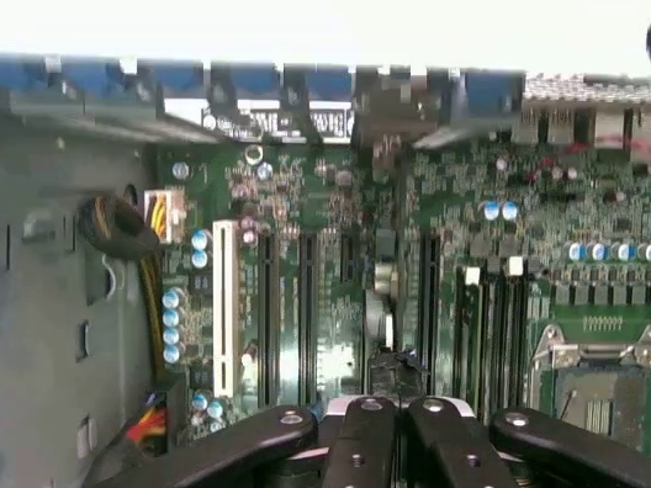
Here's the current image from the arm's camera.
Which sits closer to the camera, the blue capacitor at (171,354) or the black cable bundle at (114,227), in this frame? the black cable bundle
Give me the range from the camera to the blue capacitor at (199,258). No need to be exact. Somewhere near 239 millimetres.
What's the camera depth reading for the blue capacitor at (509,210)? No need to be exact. Depth: 244 millimetres.
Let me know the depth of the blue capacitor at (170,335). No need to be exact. About 240 millimetres from the camera.
